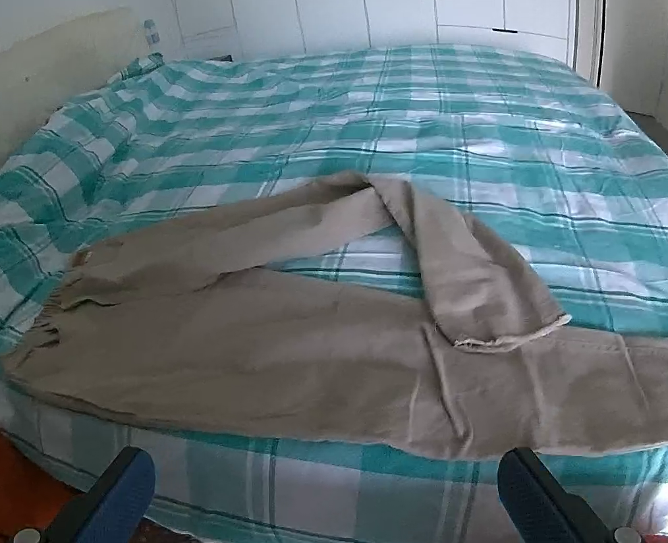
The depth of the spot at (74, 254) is 0.651 metres.
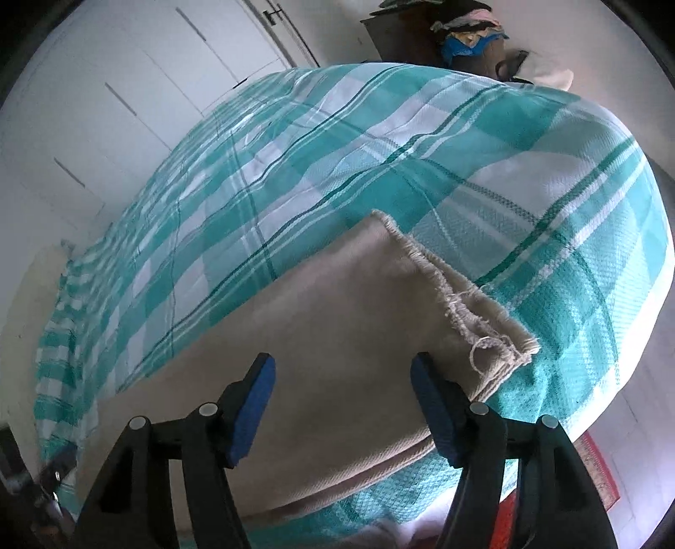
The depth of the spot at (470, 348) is 0.098 metres.
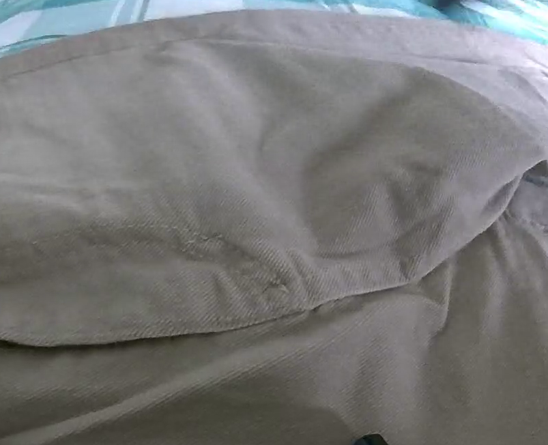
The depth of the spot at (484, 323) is 0.120 metres.
